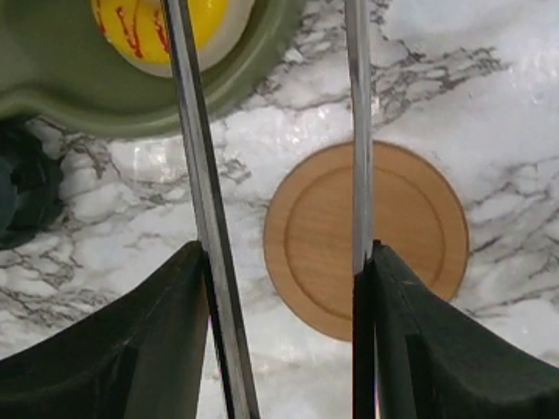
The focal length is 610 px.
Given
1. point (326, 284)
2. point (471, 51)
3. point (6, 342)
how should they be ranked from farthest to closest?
point (6, 342)
point (326, 284)
point (471, 51)

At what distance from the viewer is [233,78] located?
258mm

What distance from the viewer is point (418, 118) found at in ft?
0.85

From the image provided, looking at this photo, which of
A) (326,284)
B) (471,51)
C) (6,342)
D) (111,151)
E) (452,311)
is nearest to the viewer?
(452,311)

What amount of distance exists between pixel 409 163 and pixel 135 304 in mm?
173

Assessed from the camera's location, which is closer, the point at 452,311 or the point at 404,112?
the point at 452,311

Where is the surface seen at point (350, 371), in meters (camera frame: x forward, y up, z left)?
(0.283, -0.075, -0.033)

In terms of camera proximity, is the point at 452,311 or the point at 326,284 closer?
the point at 452,311

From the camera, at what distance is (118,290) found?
1.000ft

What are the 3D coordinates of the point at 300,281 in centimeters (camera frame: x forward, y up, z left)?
(27.5, -3.2, -1.0)

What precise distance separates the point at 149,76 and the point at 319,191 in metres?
0.09

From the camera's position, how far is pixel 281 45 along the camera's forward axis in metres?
0.26

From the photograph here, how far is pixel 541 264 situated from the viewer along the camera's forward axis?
25.5 centimetres

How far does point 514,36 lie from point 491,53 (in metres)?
0.01

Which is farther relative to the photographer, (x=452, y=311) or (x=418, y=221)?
(x=418, y=221)

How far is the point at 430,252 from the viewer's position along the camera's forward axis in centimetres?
25.9

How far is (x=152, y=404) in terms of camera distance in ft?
0.26

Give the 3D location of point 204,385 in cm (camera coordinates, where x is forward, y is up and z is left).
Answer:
(11.1, -3.1, 1.3)

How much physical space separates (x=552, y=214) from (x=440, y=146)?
0.181 ft

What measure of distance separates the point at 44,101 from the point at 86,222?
61mm

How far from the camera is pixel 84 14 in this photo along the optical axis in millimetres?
280

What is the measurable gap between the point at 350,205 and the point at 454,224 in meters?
0.04

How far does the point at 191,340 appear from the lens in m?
0.10
